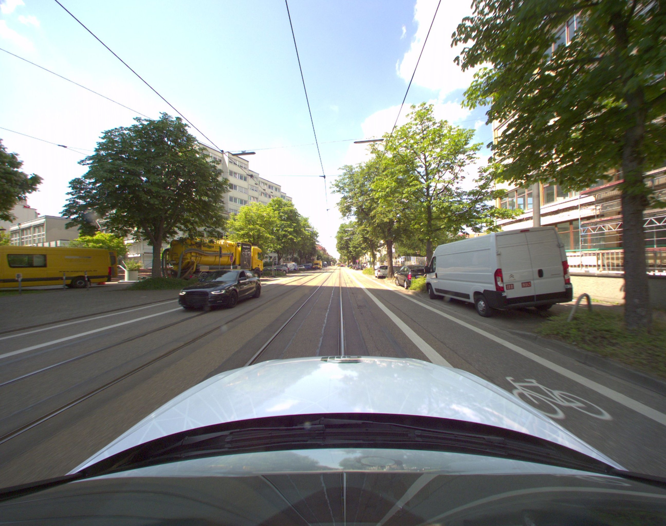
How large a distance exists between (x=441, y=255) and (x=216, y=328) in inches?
331

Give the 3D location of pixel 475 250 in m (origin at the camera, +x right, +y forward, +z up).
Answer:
(4.25, 7.67, 0.33)

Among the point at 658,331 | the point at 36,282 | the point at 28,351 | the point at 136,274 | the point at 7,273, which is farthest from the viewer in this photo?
the point at 136,274

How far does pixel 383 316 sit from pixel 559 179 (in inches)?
207

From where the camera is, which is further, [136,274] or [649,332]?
[136,274]

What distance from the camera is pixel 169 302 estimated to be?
11.0 meters

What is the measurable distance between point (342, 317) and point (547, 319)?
4776 mm

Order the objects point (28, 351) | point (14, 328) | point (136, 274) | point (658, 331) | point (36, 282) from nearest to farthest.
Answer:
point (658, 331), point (28, 351), point (14, 328), point (36, 282), point (136, 274)

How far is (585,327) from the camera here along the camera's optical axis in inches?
183

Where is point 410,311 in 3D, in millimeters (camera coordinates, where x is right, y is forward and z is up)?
(2452, 8335, -1660)

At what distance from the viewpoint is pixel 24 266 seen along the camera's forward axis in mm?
14064

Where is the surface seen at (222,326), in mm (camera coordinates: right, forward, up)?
(-2997, 6509, -1663)

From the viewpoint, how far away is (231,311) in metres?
8.49

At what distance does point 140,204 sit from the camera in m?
15.3

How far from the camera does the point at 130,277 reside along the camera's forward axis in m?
21.6

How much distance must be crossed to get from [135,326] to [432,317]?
26.9ft

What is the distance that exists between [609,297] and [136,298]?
1940 centimetres

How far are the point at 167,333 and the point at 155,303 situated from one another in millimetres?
6667

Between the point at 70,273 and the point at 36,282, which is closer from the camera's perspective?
the point at 36,282

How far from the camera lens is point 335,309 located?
27.8ft

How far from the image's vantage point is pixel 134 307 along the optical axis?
10021mm

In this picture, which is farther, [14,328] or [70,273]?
[70,273]

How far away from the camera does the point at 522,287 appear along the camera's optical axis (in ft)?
22.3
